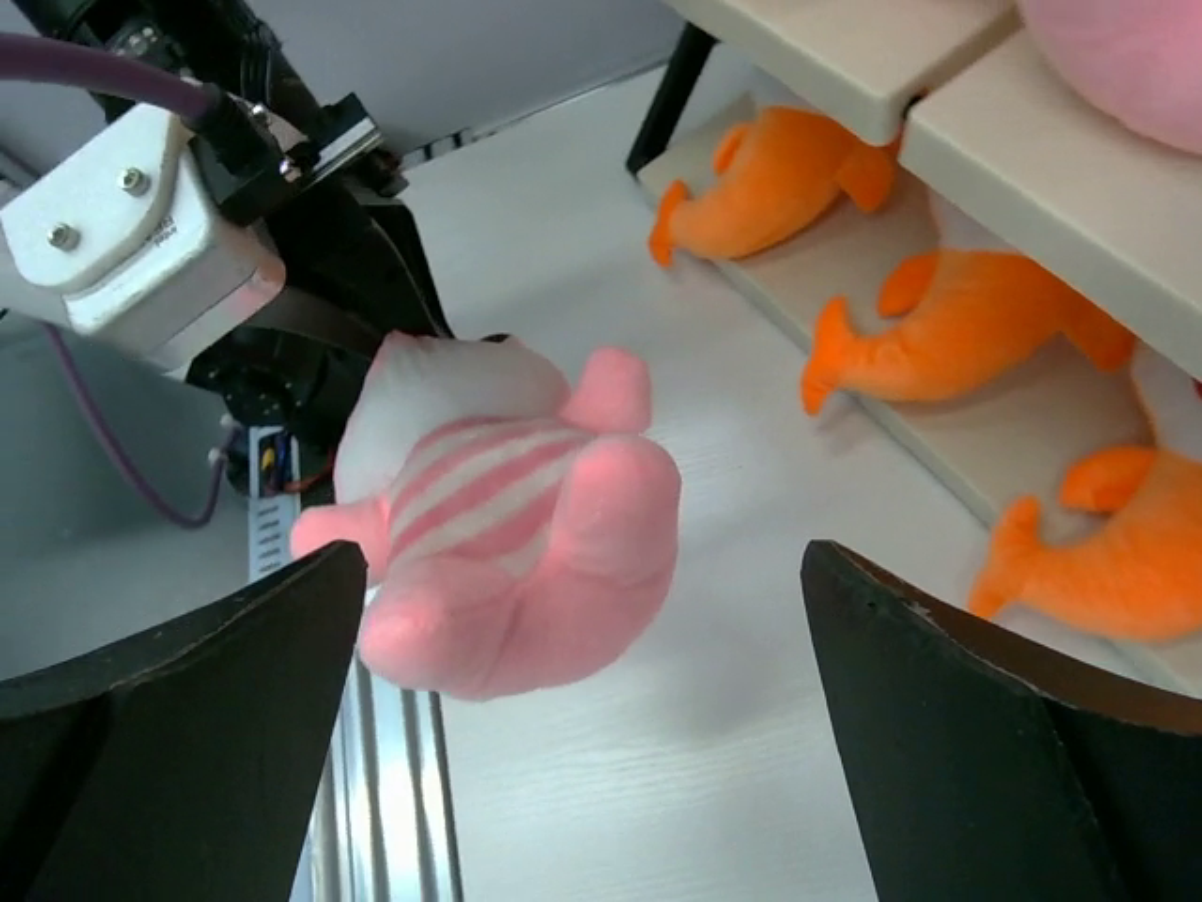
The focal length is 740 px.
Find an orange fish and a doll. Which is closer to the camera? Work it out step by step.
Orange fish: pixel (785, 164), depth ≈ 42.3 cm
Doll: pixel (508, 506), depth ≈ 21.6 cm
Depths: 21.6 < 42.3
Answer: doll
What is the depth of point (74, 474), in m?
0.614
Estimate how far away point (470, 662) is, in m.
0.194
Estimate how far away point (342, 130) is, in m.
0.208
